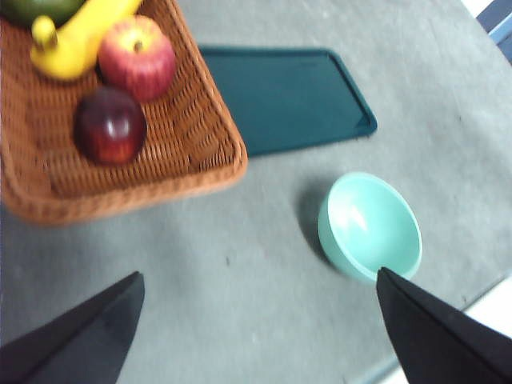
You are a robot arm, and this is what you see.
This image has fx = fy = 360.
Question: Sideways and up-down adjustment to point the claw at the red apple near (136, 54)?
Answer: To face the red apple near (136, 54) head-on, the hand should translate 0.113 m left and 0.073 m up.

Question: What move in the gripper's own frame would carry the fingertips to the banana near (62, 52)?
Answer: The end effector reaches the banana near (62, 52) with its fingertips after moving 0.164 m left, 0.074 m up and 0.215 m forward.

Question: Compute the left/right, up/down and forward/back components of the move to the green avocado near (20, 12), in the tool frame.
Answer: In the gripper's frame, the offset from the fingertips to the green avocado near (20, 12) is 0.223 m left, 0.110 m up and 0.265 m forward.

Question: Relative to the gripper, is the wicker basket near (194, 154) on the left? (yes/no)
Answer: yes

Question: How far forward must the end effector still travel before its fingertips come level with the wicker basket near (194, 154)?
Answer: Counting only the direction the gripper points, the wicker basket near (194, 154) is ahead of the jaw tips by 0.259 m.

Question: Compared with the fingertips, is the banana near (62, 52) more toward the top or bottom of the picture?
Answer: The banana near (62, 52) is closer to the top edge than the fingertips.

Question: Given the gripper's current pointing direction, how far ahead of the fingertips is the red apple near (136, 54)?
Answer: The forward distance from the fingertips along the tool axis to the red apple near (136, 54) is 0.244 m.

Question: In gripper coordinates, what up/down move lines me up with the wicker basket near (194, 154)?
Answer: The gripper's vertical error to the wicker basket near (194, 154), expressed in its own frame, is 0.023 m down.

